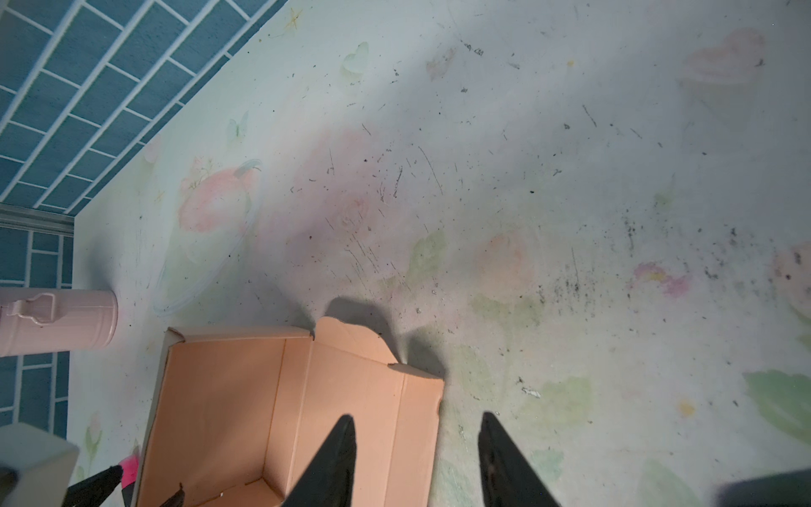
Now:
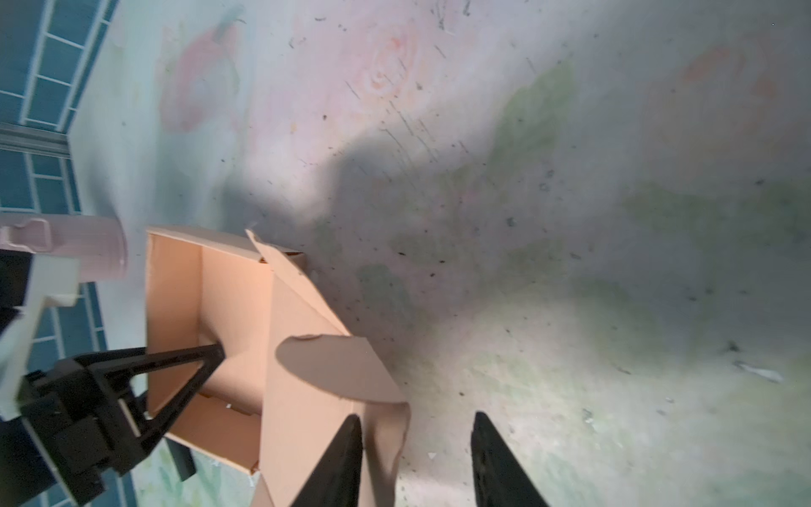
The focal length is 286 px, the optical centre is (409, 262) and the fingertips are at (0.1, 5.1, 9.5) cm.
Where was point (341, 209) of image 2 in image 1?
[317, 297]
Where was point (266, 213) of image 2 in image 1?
[260, 296]
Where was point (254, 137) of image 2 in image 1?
[257, 243]
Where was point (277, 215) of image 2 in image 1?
[269, 298]
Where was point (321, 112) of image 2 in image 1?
[308, 233]
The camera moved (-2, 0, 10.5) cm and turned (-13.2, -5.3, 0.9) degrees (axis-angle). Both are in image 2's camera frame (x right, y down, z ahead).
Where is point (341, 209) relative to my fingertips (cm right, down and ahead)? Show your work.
In image 1: (317, 297)
Lens distortion: small, but non-square pixels can throw off triangulation
Estimated depth ≈ 20.1 cm
Right of the camera ≈ -4.8 cm
Down from the camera ≈ -3.5 cm
Offset = (right, down, depth) − fingertips = (-4.8, -3.5, 20.1) − (0.1, 5.1, 9.5) = (-4.9, -8.6, 10.6) cm
Would closing now pinch that exact spot? no
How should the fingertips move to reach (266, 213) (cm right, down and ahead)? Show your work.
In image 1: (260, 296)
Lens distortion: small
Without the rotation = (260, 296) rotated by (13.2, 5.3, -0.9) degrees = (292, 232)
Parallax in x = 292 − 266 = 26 px
Pixels from centre = 292 − 409 = -117 px
Depth = (focal length × move right − pixels from centre × move ahead) / parallax = (286 × (-2) − (-117) × 10.5) / 26 = (-572 − (-1228.5)) / 26 = 656.5 / 26 = 25.2 cm
Right of the camera ≈ -12.6 cm
Down from the camera ≈ -4.1 cm
Offset = (right, down, depth) − fingertips = (-12.6, -4.1, 25.2) − (0.1, 5.1, 9.5) = (-12.7, -9.2, 15.7) cm
Would closing now pinch that exact spot? no
